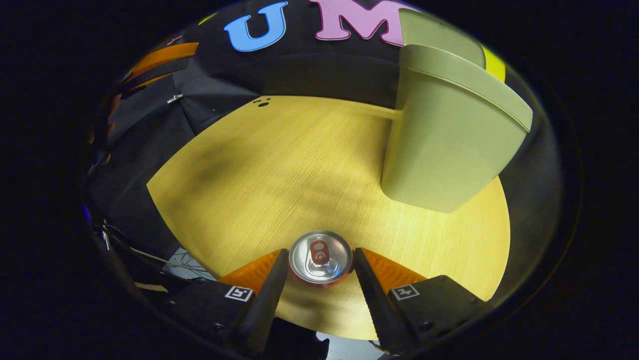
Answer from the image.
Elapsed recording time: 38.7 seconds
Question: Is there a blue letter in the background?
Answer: Yes

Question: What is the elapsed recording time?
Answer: The elapsed recording time is 38.7 seconds.

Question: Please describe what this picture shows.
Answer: A gripper is positioned around a can at the near edge of a wooden table, with a bin standing on the table and large colored letters on a dark background behind it.

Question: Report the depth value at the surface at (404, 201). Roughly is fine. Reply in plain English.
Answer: It's 248 mm away.

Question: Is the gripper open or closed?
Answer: Partly open, around a can

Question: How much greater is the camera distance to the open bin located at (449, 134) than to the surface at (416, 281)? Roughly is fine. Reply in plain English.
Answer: 62 mm.

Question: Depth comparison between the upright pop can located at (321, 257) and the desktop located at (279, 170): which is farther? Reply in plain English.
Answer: The desktop is deeper.

